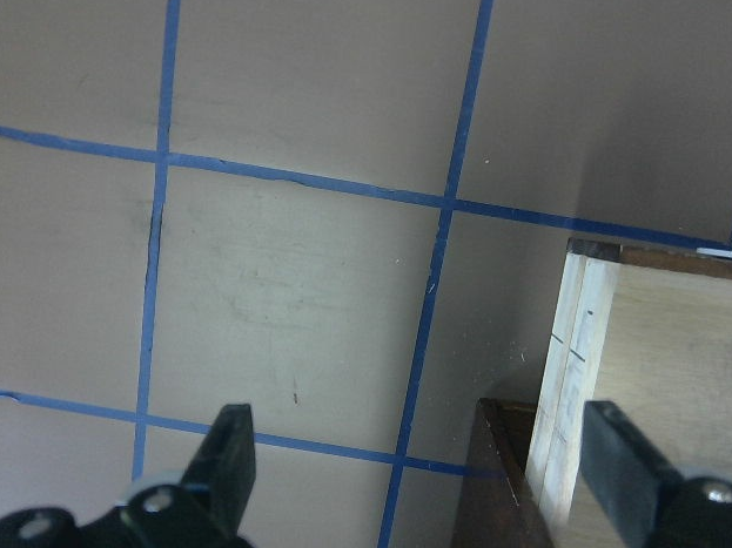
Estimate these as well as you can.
So how far away from us is point x=348, y=191 in this picture (centimeters)?
45.4 centimetres
So how far away from us is point x=64, y=286 in this picture (centimeters)?
48.4 centimetres
So how far away from us is point x=197, y=405 in this picture (centimeters)?
50.0 centimetres
So how far away from us is point x=125, y=130 in this picture (centimeters)?
45.4 centimetres
So how far away from us is point x=236, y=62 in this picture (centimeters)?
43.9 centimetres
So how far away from us is point x=462, y=346 in this picture (centimeters)?
47.7 centimetres
Estimate how far from the lens point x=199, y=471 is. Measure in centimeters.
11.1 centimetres
